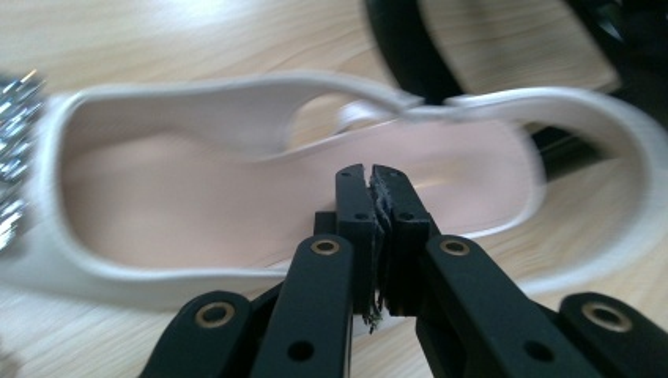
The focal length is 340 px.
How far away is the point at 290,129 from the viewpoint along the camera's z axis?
183 mm

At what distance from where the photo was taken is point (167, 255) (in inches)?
5.93

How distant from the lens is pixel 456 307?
0.059 metres

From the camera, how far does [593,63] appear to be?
31.2 centimetres

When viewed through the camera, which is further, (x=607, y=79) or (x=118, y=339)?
(x=607, y=79)

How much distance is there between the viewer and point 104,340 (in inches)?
5.12

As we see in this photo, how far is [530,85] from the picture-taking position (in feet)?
0.886

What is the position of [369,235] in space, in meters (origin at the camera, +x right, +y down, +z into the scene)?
(0.008, 0.011, 0.080)

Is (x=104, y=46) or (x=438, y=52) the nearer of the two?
(x=104, y=46)

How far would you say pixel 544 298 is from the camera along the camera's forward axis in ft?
0.676

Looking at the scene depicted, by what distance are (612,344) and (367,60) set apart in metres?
0.201

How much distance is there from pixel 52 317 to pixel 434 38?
26.5cm

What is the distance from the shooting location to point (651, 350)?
0.051 meters

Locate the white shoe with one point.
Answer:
(260, 169)

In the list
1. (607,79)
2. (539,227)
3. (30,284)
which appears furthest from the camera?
(607,79)

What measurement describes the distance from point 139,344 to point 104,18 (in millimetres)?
158

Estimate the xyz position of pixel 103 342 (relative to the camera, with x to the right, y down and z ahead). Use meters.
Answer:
(-0.088, 0.059, 0.130)

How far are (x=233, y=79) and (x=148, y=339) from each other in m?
0.130
